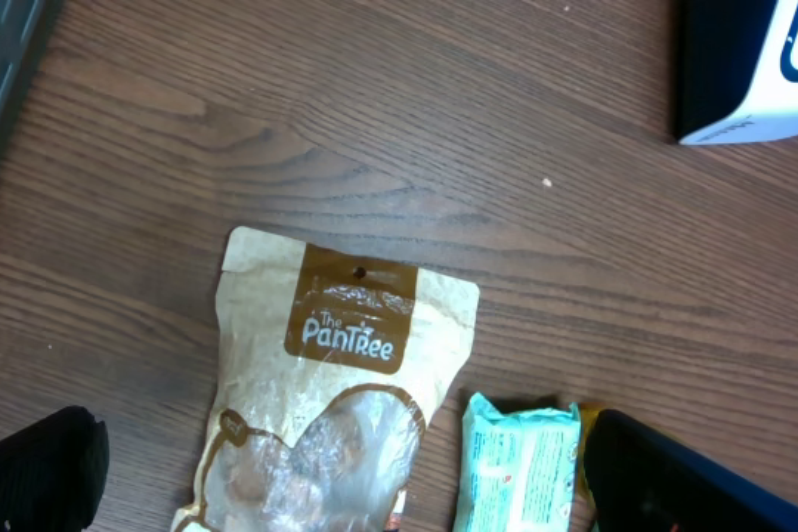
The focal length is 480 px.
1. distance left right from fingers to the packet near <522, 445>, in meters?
right by 0.116
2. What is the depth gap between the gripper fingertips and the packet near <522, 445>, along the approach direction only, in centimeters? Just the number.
14.2
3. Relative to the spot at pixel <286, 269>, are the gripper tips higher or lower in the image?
lower
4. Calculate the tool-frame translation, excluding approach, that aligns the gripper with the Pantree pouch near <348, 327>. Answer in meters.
right by 0.010, then down by 0.077
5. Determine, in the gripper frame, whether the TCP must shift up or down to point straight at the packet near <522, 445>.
down
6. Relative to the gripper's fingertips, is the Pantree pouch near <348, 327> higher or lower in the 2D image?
higher
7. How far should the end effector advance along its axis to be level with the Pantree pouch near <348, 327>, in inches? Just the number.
6.2
